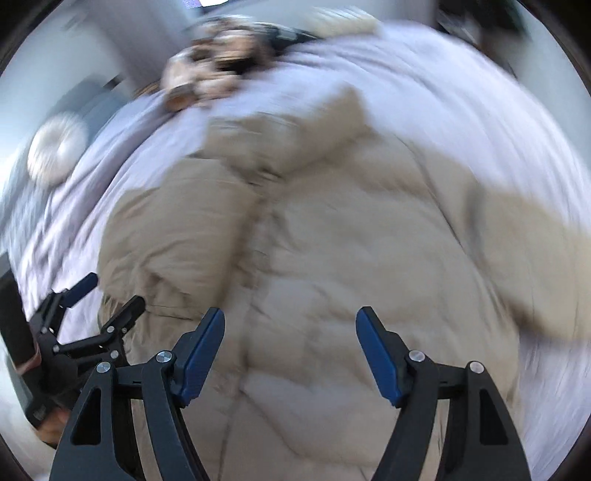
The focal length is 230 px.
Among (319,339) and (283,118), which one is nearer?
(319,339)

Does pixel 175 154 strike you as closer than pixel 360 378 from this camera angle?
No

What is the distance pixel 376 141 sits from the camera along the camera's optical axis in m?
0.239

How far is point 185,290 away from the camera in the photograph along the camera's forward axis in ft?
0.668

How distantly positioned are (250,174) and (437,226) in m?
0.224

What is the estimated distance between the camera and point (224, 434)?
14.9 cm

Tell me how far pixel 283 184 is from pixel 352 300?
152 mm

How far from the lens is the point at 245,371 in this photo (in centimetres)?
17.9

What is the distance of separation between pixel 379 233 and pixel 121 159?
73.7 centimetres

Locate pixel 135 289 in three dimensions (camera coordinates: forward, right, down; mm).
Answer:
(215, -176, 41)

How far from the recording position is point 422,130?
269 mm

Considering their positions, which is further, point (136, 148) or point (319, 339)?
point (136, 148)

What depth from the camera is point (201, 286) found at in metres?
0.210

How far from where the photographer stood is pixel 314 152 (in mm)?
251

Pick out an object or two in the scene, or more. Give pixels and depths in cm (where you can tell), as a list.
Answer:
- lilac cover (480, 111)
- large beige padded coat (332, 229): 21.3 cm

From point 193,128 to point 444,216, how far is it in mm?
584

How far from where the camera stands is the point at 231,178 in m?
0.269

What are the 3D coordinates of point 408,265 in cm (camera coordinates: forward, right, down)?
(17.7, 10.2, 1.1)
